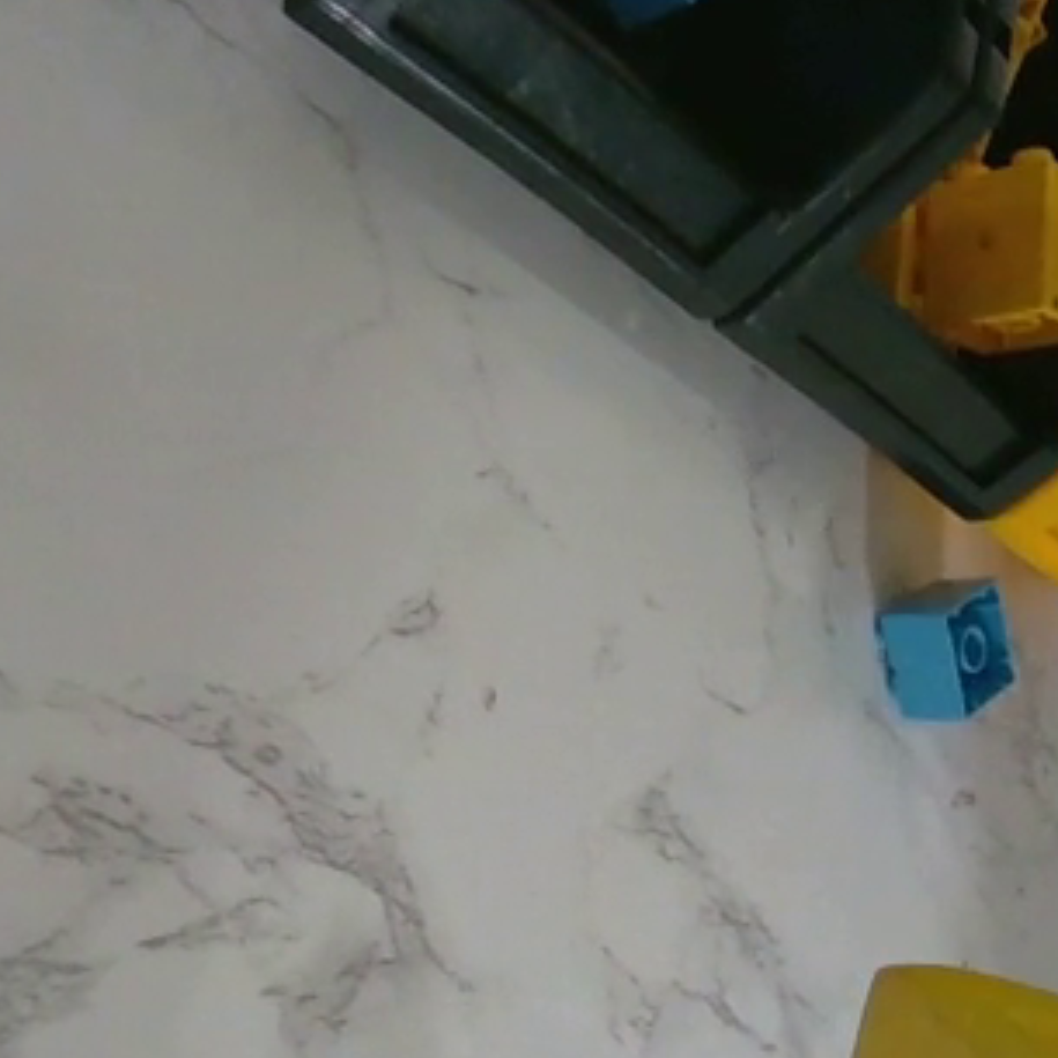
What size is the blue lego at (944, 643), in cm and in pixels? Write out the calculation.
True size ≈ 3.7 cm
Edge pixels: (934, 588), (960, 721)
Apparent size = √((960 - 934)² + (721 - 588)²) = 136 px
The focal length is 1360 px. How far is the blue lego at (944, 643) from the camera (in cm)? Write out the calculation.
Depth = focal length × true size / apparent size = 1360 × 3.7 / 136 = 37.0 cm
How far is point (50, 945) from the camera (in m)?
0.226
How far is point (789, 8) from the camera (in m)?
0.300
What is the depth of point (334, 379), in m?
0.265
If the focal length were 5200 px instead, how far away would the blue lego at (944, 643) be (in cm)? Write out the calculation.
Depth = focal length × true size / apparent size = 5200 × 3.7 / 136 = 141.5 cm
